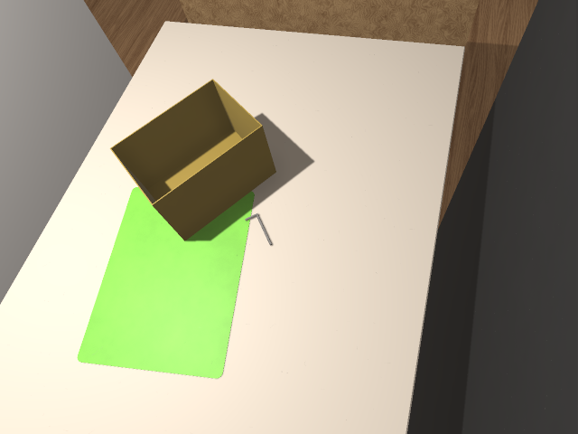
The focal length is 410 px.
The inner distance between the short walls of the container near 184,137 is 20 cm.
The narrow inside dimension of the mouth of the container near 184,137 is 14 cm.
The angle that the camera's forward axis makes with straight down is 28 degrees.
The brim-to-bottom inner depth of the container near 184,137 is 13 cm.
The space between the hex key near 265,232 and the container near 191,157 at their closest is 4 cm.
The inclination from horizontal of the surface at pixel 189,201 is 90 degrees.
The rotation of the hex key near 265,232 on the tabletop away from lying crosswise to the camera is 66 degrees.
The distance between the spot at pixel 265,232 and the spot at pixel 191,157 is 23 cm.
